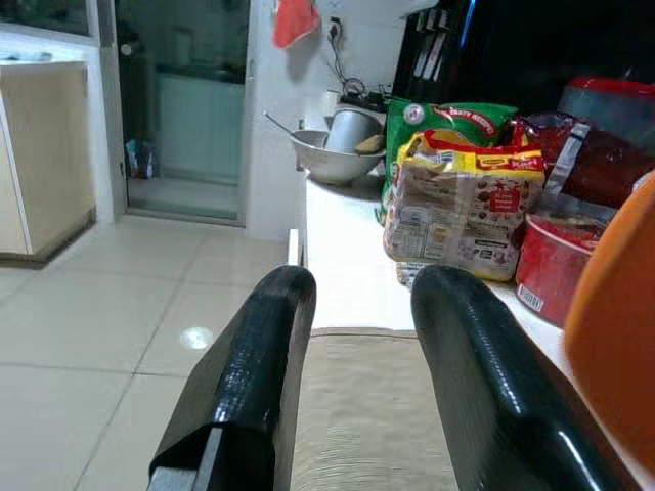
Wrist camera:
Operator: Checking: how far is the point at (613, 147) from my camera right now? Measure in metres. No need to be exact.
Robot: 0.45
Operator: How far is the point at (257, 301) from the point at (485, 261)? Measure in metres. No need to be exact.
Robot: 0.43
Operator: How far are the point at (396, 444) and the point at (613, 147) from each other? Measure in metres. No need to be exact.
Robot: 0.41
Operator: Seen from the camera, which is farther off, the point at (485, 261) or the point at (396, 444)?
Robot: point at (485, 261)
Operator: Find the distance between the point at (476, 144) and the camera. Measure in metres. No need to be exact.
Robot: 0.50
Operator: The point at (257, 301) closer than the point at (469, 171)?
Robot: yes
Operator: Find the distance between the point at (475, 144) and the camera. Measure in metres. No need to be exact.
Robot: 0.50
